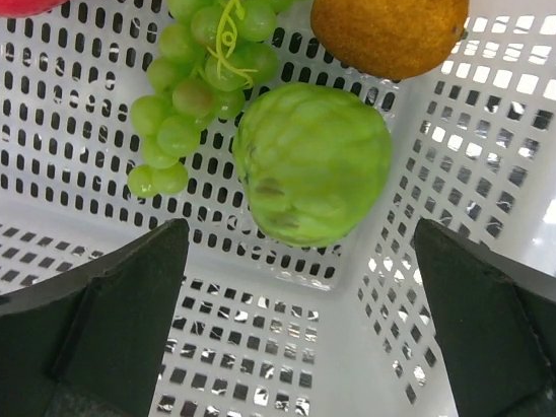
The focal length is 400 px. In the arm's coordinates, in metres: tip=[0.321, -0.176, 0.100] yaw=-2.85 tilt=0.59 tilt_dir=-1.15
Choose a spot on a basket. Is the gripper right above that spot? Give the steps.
Basket: at (509, 135)
Going straight down, the gripper lands at: (302, 220)
Gap right in the picture ≈ 0.076 m
Gap up in the picture ≈ 0.035 m
Picture right, in the arm's axes = (cos(yaw), sin(yaw)) = (cos(-2.85), sin(-2.85)) = (-0.958, -0.287)
Picture up, in the arm's axes = (-sin(yaw), cos(yaw)) = (0.287, -0.958)
Move = gap right × picture right + gap up × picture up = 0.076 × (-0.958, -0.287) + 0.035 × (0.287, -0.958) = (-0.063, -0.055) m
Goal = tip + move = (0.321, -0.176) + (-0.063, -0.055) = (0.258, -0.231) m
Distance to move = √((-0.063)² + (-0.055)²) = 0.084 m
Lined up (within 0.02 m)? 0.084 ≥ 0.02, so no
